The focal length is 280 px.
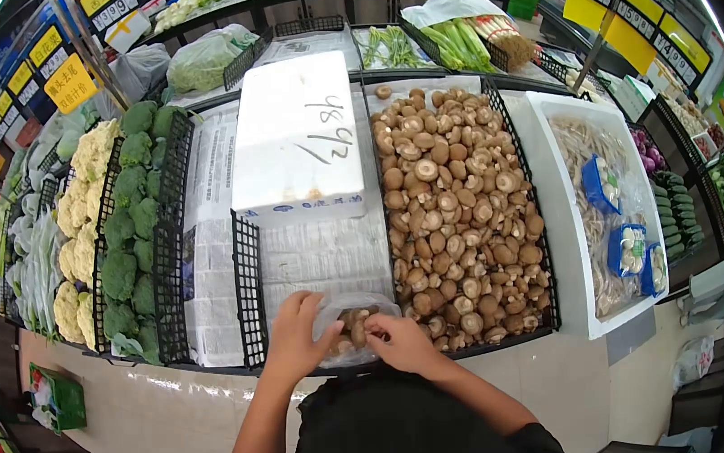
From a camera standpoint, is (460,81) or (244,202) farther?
(460,81)

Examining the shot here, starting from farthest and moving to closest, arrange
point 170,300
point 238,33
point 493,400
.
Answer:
1. point 238,33
2. point 170,300
3. point 493,400

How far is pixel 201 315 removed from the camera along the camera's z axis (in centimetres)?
56.3

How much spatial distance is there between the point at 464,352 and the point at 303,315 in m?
0.382

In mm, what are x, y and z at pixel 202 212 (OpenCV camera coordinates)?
(-424, -41, 655)

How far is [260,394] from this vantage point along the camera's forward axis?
0.317 meters

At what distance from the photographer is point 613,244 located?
0.475 m

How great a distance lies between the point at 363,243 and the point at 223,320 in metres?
0.389

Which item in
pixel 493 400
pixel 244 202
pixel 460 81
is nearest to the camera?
pixel 493 400

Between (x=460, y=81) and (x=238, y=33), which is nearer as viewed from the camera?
(x=460, y=81)

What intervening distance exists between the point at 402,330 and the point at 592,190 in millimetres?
530

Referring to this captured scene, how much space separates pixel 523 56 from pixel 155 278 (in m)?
1.478

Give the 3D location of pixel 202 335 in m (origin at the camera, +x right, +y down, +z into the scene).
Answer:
(-0.380, 0.259, 0.544)

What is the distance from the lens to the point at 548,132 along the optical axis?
51.6 centimetres

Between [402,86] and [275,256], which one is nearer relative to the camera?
[275,256]

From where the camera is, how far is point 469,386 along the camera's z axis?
0.350 m

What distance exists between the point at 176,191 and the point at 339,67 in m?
0.569

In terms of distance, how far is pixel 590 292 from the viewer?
1.392 feet

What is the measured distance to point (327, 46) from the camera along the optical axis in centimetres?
113.1

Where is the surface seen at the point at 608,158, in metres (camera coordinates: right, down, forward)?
(0.689, -0.195, 0.527)

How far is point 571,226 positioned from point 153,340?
1.001 metres

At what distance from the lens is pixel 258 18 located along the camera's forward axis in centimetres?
210.1

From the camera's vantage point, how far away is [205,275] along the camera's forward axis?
0.597m
